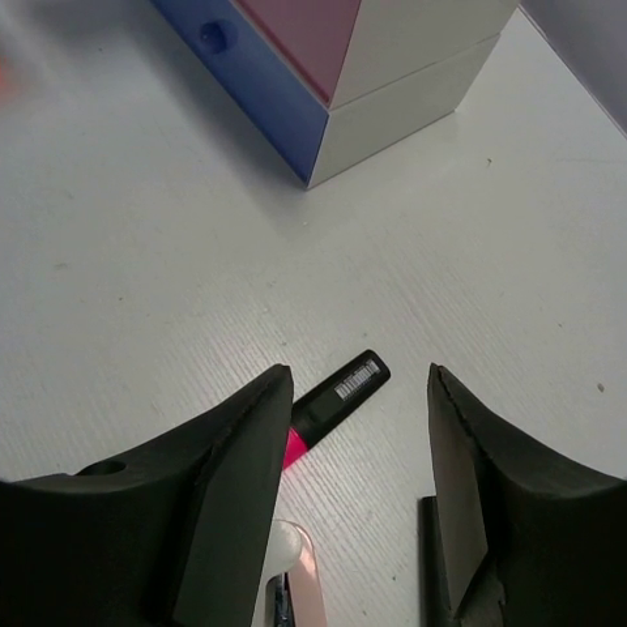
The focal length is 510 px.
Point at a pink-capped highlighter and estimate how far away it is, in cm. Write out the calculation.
Pixel: (335, 396)
Endpoints: (311, 390), (340, 422)
Span in the image = sqrt((340 - 311)^2 + (422 - 390)^2) = 43 px
True span ≈ 2.6 cm
Distance from the camera = focal length * true span / span in the image = 510 * 2.6 / 43 = 30.8 cm
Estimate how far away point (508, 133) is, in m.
0.460
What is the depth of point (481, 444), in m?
0.089
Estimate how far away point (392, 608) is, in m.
0.287
